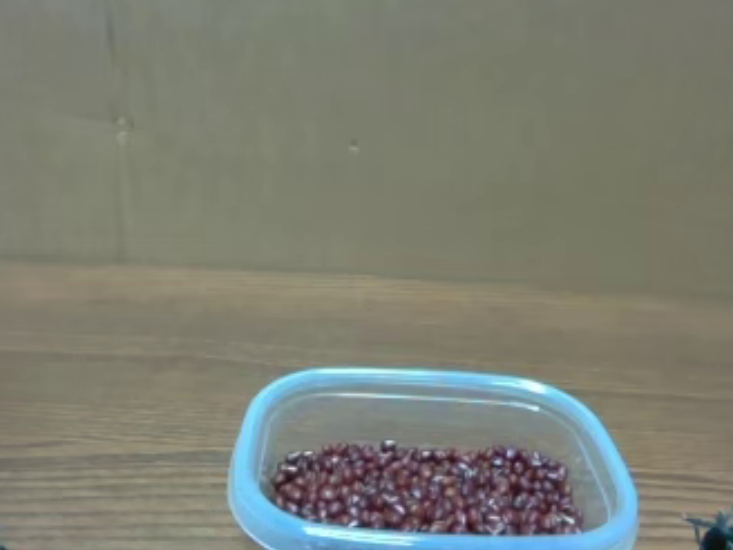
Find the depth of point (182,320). 53.7 centimetres
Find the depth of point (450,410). 34.8 centimetres
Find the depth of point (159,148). 59.1 centimetres
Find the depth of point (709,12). 55.0 centimetres
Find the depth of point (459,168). 59.7 centimetres
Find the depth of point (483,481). 32.0 centimetres
